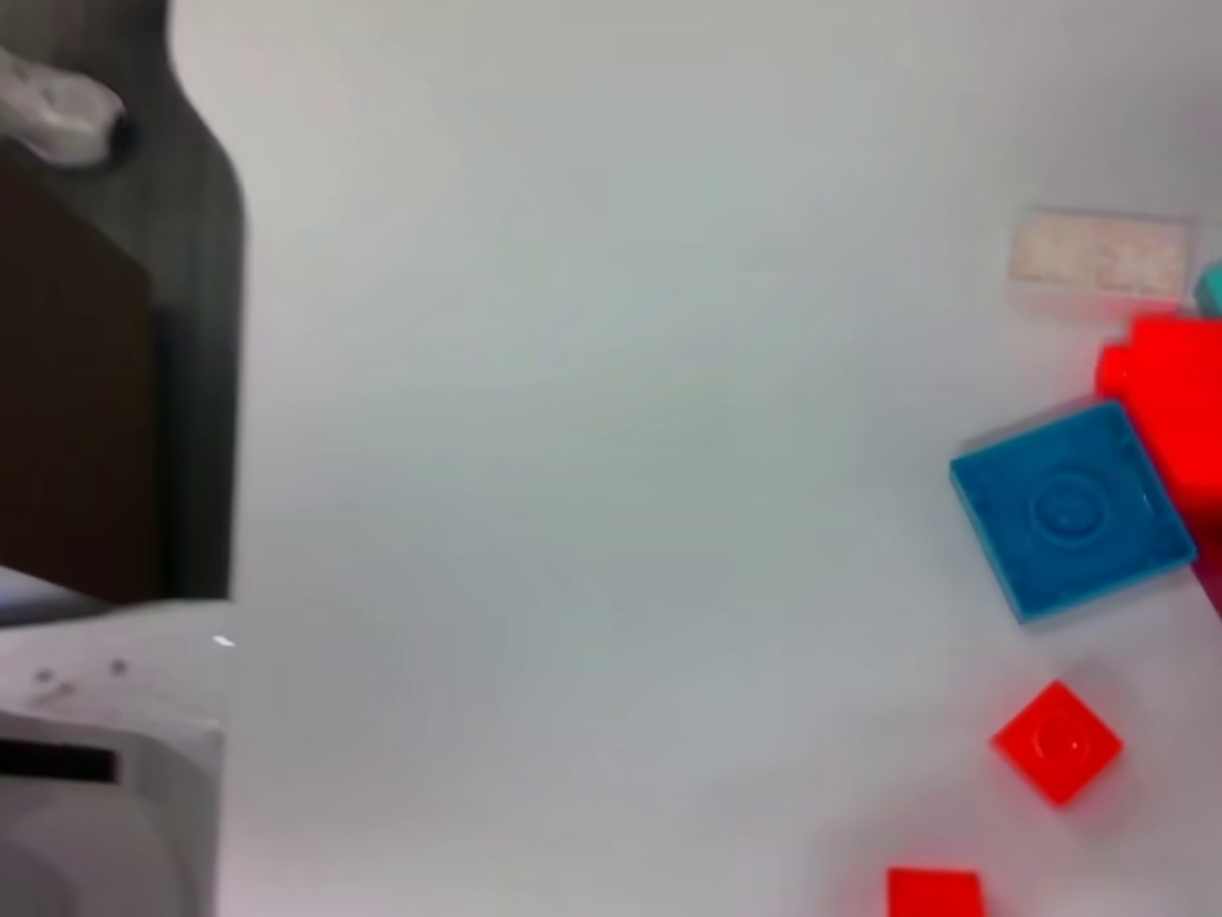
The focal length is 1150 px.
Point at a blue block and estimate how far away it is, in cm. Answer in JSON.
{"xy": [1070, 505], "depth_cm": 20.9}
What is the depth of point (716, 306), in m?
0.24
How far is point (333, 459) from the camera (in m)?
0.25
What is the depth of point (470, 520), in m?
0.24
